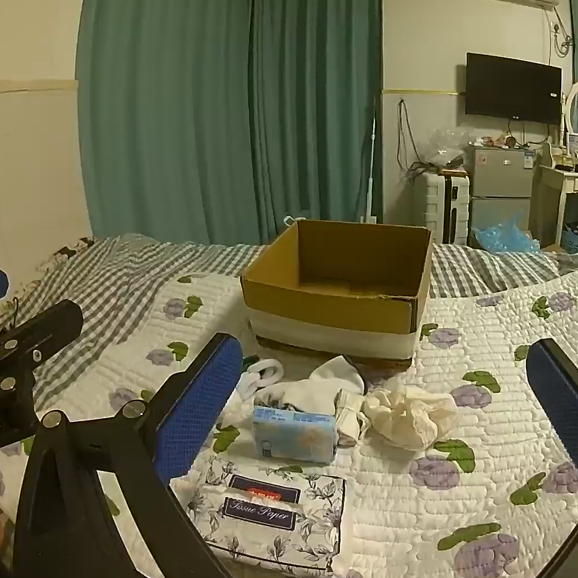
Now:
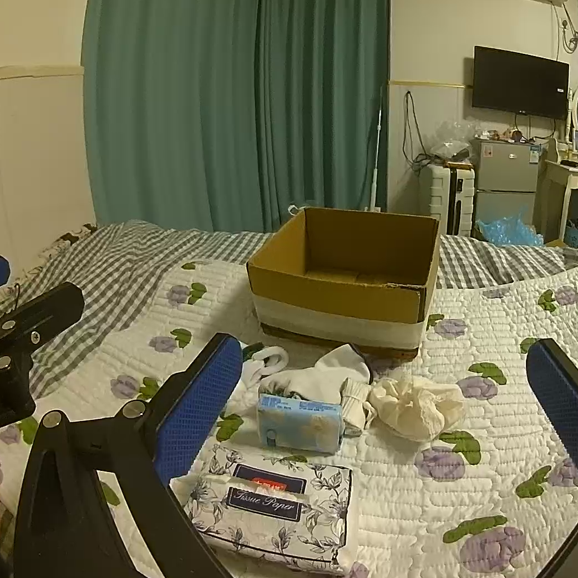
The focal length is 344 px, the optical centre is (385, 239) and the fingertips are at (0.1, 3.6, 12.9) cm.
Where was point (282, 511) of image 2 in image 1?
[277, 520]
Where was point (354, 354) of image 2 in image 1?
[347, 365]
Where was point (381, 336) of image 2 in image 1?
[374, 347]
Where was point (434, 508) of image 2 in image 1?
[428, 516]
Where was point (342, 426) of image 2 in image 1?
[336, 437]
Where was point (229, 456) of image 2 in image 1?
[225, 467]
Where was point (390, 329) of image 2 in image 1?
[382, 339]
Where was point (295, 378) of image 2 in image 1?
[289, 389]
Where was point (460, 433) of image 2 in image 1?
[454, 441]
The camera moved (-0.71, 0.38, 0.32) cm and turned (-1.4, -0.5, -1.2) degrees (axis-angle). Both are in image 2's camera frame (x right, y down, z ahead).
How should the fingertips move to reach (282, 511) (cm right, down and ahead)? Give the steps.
Match in image 1: (277, 520)
Lens distortion: too large to triangulate
Depth by eye: about 16.1 cm
Right of the camera: about -6.6 cm
Down from the camera: about 17.4 cm
From the fingertips = (right, down, depth) - fingertips = (-6.6, 17.4, 16.1) - (0.1, 3.6, 12.9) = (-6.7, 13.8, 3.2) cm
Would the fingertips close on that exact spot? no
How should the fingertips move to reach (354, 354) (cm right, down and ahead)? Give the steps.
Match in image 1: (347, 365)
Lens distortion: small
Without the rotation = (347, 365) rotated by (1.4, 0.5, 1.2) degrees = (348, 355)
Parallax in x = 348 - 354 = -6 px, too small to triangulate
Depth by eye: about 34.0 cm
Right of the camera: about -3.3 cm
Down from the camera: about 11.9 cm
From the fingertips = (right, down, depth) - fingertips = (-3.3, 11.9, 34.0) - (0.1, 3.6, 12.9) = (-3.4, 8.3, 21.1) cm
Would the fingertips close on that exact spot? no
